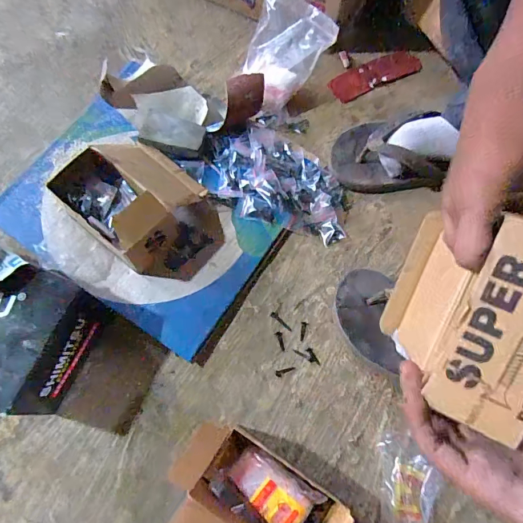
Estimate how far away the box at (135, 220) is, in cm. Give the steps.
Endpoints: (78, 154), (205, 264)
True size ≈ 20.1 cm
Size in pixels = √((205 − 78)² + (264 − 154)²) = 168 px
Focal length ≈ 400 px
Distance = focal length × true size / size in pixels = 400 × 20.1 / 168 = 47.9 cm
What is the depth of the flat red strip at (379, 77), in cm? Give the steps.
Endpoints: (332, 93), (416, 56)
True size ≈ 13.9 cm
Size in pixels = √((416 − 332)² + (93 − 56)²) = 92 px
Distance = focal length × true size / size in pixels = 400 × 13.9 / 92 = 60.4 cm
